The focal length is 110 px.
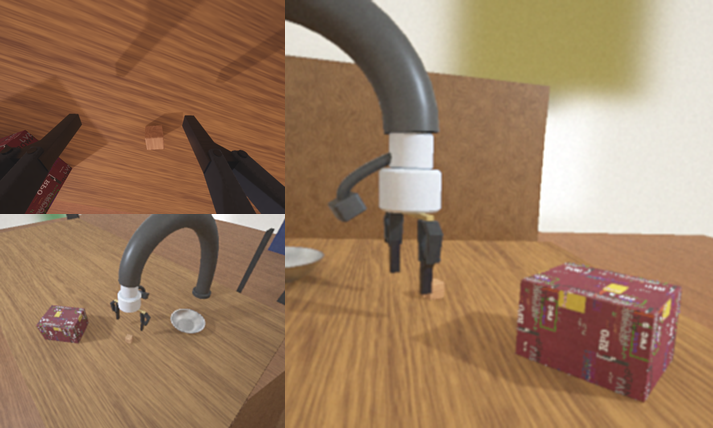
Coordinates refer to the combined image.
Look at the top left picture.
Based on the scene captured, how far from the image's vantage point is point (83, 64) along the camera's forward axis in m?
0.114

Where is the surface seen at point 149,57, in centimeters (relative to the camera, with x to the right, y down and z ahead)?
(0.6, -4.8, 10.8)

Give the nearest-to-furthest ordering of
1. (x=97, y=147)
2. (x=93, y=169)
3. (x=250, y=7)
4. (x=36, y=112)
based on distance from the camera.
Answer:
1. (x=250, y=7)
2. (x=36, y=112)
3. (x=97, y=147)
4. (x=93, y=169)

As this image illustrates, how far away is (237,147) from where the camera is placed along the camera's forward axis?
0.169m

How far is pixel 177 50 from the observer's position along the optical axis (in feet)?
0.342

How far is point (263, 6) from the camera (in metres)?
0.086

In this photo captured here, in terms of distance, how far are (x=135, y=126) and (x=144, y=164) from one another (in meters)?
0.090

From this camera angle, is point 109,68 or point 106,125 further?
point 106,125

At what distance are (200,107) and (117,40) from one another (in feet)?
0.381

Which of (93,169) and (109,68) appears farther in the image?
(93,169)

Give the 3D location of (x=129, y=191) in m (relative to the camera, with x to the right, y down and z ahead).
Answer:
(-0.031, 0.200, 0.263)

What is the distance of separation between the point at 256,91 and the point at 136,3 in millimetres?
149

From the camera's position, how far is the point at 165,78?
0.119 metres

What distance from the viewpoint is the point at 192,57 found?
0.107 meters

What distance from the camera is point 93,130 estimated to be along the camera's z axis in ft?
0.533

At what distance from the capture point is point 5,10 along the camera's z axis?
0.308 feet

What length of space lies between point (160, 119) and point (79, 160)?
170 mm
